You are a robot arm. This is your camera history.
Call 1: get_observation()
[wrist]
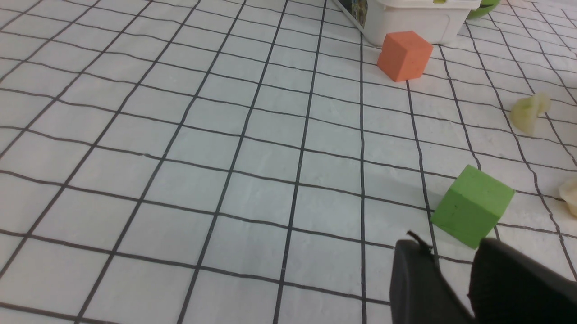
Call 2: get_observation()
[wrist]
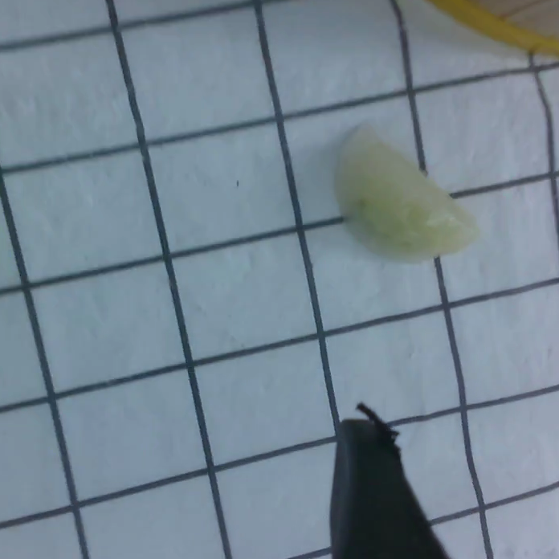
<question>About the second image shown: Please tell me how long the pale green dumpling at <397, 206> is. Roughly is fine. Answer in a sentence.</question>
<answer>The object referred to as the pale green dumpling at <397, 206> is roughly 6 centimetres long.</answer>
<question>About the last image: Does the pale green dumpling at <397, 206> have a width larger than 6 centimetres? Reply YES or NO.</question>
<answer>NO.</answer>
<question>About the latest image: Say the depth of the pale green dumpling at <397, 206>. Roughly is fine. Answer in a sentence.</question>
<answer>Measured from the camera, the pale green dumpling at <397, 206> is 26 centimetres away.</answer>
